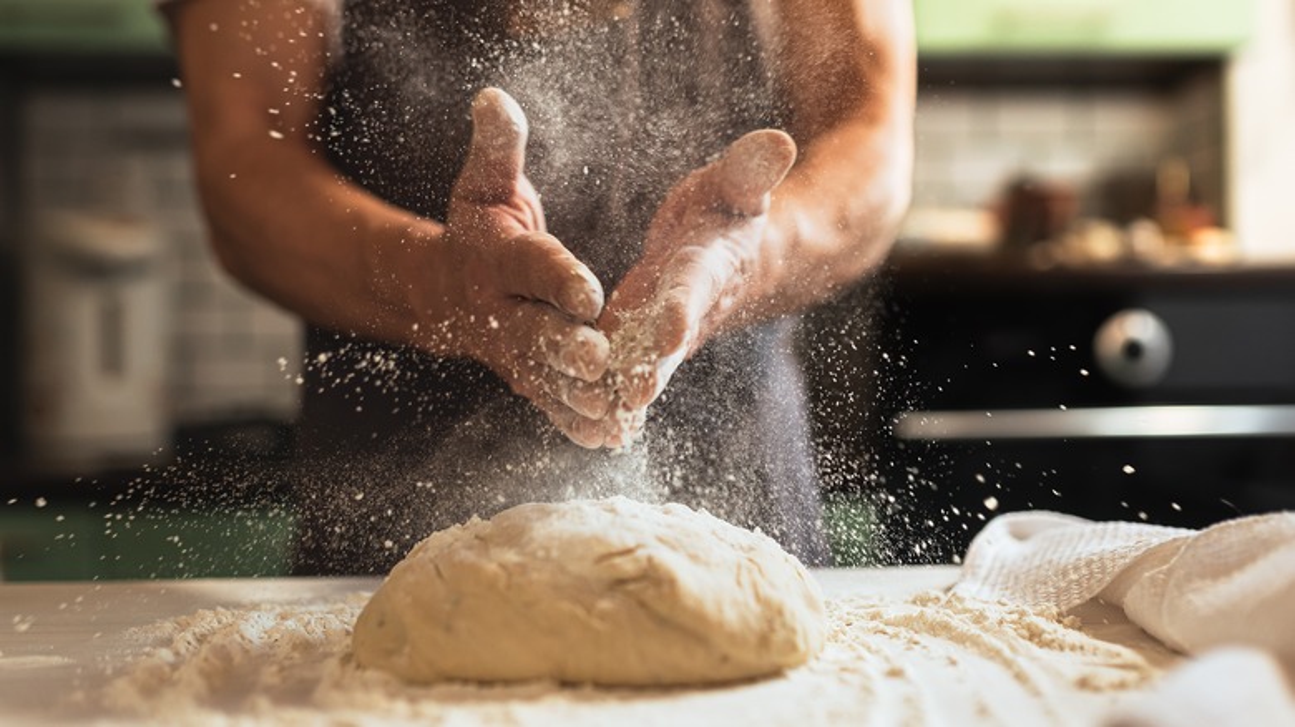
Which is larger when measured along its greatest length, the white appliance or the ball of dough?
white appliance
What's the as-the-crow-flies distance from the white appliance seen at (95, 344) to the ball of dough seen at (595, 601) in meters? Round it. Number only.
1.1
